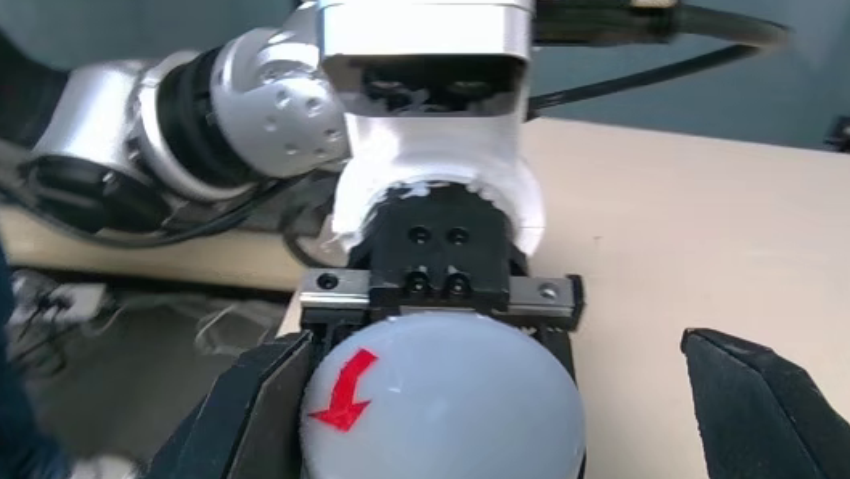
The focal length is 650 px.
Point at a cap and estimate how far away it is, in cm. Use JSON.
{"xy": [439, 421], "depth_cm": 11.1}
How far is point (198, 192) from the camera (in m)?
0.318
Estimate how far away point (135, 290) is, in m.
1.342
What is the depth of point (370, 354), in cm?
12.2
